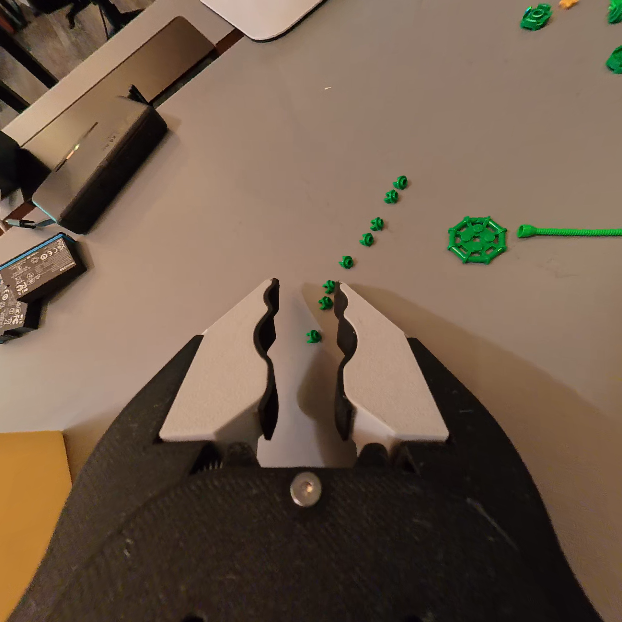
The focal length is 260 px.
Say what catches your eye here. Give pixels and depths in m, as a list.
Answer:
- grey table (336, 134): 0.193 m
- green rod (572, 231): 0.133 m
- green web wheel (477, 239): 0.147 m

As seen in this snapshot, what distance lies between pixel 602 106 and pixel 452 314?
0.150 meters

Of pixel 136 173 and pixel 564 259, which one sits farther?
pixel 136 173

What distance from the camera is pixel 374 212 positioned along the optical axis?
0.553 feet

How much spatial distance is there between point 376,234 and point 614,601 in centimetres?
18.5

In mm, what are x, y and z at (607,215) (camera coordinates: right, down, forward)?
(152, -49, 134)

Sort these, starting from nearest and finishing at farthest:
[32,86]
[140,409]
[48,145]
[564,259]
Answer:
[140,409] → [564,259] → [48,145] → [32,86]

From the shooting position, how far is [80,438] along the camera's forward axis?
177 millimetres

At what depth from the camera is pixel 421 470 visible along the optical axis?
0.057 metres

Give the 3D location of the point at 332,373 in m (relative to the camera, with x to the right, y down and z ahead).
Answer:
(0.012, 0.035, 0.147)

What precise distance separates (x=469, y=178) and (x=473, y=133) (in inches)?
1.30

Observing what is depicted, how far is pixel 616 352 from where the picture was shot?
0.118 metres

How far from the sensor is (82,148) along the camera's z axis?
0.233 m

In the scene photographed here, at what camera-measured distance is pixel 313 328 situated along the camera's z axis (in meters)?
0.158

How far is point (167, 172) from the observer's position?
23.0cm

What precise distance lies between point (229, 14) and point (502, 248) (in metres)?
0.349

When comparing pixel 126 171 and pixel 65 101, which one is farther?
pixel 65 101

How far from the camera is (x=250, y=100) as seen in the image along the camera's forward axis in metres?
0.228
